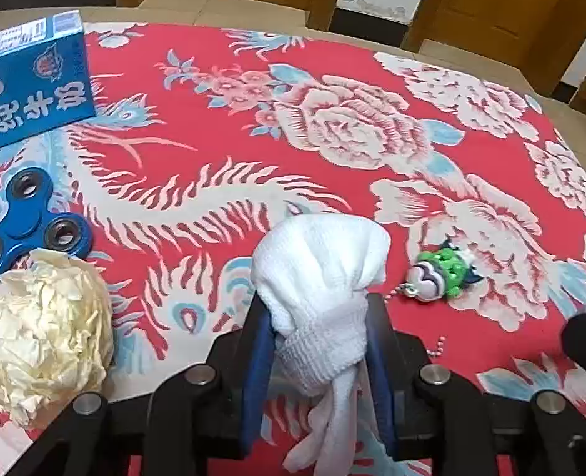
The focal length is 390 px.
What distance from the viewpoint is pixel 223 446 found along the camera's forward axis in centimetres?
6.7

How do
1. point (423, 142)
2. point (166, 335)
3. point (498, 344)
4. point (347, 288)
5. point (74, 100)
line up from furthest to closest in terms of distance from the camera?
point (423, 142)
point (74, 100)
point (498, 344)
point (166, 335)
point (347, 288)

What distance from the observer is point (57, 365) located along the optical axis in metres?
0.102

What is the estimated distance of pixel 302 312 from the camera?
0.108m

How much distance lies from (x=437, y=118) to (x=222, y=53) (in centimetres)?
18.8

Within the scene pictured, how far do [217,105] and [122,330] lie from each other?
0.527 feet

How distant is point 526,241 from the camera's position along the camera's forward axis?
22.8cm

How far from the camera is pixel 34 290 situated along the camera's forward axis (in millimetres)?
113

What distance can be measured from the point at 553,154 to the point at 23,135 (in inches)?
17.45

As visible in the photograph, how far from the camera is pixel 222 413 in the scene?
0.236 feet

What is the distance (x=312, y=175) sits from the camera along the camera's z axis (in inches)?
8.88

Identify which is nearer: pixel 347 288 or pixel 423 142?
pixel 347 288

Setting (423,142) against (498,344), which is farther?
(423,142)

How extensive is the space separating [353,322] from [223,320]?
7.7cm

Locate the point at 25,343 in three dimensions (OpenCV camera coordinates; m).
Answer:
(-0.082, 0.034, 0.094)

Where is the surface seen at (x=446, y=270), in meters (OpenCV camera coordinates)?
(0.076, 0.017, 0.180)

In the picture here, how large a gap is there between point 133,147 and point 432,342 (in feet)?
0.648

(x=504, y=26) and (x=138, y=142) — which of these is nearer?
(x=138, y=142)

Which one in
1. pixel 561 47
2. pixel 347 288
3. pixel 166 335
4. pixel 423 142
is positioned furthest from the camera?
pixel 561 47

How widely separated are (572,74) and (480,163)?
213.1cm

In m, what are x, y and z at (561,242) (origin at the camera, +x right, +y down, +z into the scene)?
(0.198, 0.008, 0.236)

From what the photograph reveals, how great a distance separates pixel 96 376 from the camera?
0.115 metres

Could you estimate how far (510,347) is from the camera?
0.589 feet
